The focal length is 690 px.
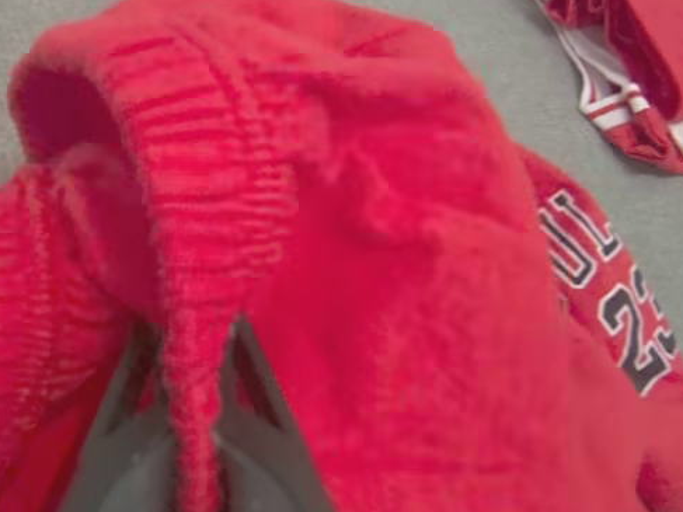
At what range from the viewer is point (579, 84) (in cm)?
38.0

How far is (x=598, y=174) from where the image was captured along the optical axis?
34.3 cm

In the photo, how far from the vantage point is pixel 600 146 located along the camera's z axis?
0.36 meters

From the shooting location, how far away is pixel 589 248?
0.698 feet

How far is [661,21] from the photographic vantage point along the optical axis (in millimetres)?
381

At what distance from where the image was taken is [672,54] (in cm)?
36.8
